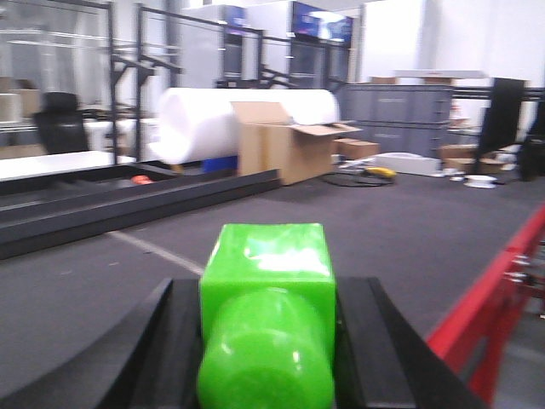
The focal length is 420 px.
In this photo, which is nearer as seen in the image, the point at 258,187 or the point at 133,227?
the point at 133,227

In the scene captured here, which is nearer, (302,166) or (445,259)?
(445,259)

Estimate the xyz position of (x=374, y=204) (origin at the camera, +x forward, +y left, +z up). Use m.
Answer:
(1.481, -0.396, -0.067)

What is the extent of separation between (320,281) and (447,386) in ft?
0.11

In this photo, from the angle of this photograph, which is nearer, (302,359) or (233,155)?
(302,359)

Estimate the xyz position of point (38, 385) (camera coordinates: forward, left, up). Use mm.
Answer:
(74, 38, -35)

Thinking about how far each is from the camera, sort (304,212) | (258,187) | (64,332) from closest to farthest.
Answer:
(64,332) → (304,212) → (258,187)

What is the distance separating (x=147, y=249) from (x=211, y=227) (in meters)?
0.22

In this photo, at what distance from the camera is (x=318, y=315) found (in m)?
0.10

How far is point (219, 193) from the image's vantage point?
148.5 centimetres

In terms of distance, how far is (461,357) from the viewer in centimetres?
71.7

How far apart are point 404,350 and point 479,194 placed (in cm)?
173.8

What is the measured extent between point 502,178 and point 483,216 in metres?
0.76

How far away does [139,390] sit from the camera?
0.08m

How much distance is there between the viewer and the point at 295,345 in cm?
8.8

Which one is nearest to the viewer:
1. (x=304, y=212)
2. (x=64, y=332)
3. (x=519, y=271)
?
(x=64, y=332)

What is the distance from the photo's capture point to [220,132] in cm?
181.6

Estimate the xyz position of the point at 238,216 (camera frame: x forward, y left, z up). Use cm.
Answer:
(133.4, 7.4, -9.8)

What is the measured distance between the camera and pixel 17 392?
0.07 metres

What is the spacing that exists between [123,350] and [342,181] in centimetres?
181.0

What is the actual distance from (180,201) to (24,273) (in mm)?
522

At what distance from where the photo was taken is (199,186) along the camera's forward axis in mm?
1404

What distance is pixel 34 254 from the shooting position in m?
1.03
